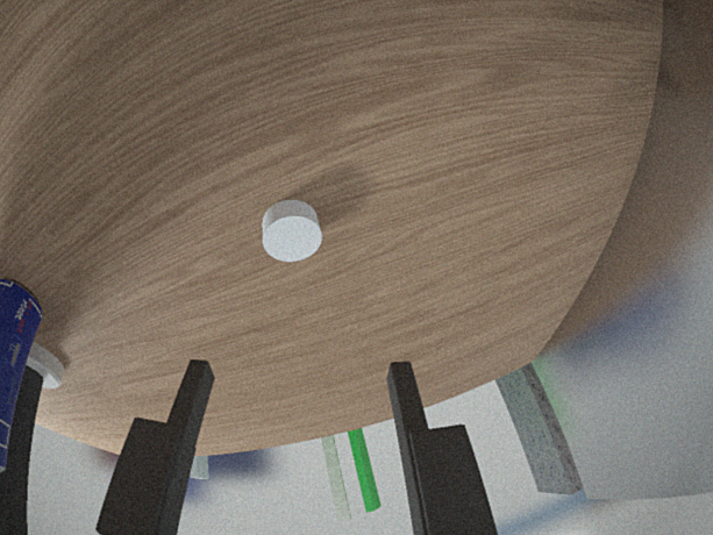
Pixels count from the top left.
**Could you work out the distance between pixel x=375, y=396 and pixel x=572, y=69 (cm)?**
42.6

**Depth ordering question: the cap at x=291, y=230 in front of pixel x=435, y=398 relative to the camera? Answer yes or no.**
yes

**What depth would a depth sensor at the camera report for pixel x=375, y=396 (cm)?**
40.2

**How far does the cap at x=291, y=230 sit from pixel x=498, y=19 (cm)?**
14.6

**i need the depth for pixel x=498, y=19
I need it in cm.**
9.4

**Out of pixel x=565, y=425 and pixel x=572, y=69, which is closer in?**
pixel x=572, y=69

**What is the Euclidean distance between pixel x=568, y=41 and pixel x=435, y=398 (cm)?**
54.9

